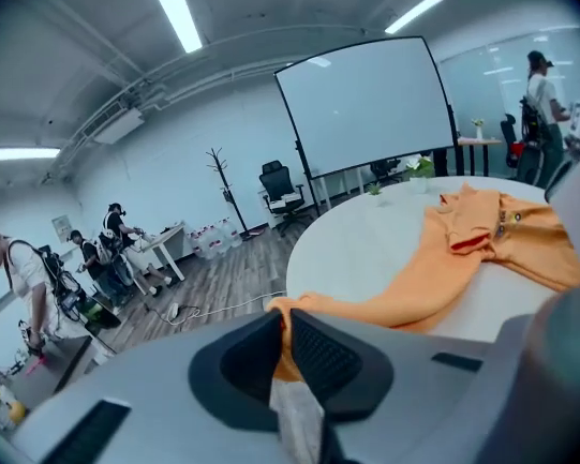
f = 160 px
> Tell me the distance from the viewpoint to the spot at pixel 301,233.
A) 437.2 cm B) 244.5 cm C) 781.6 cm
B
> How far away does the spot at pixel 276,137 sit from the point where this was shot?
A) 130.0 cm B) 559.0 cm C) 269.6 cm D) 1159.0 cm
C
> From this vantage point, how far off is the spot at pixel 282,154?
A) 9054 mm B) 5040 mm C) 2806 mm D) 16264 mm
C
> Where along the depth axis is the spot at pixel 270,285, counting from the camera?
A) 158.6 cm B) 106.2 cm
A
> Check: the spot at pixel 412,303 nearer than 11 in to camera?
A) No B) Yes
B
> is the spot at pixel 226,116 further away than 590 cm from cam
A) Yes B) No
B
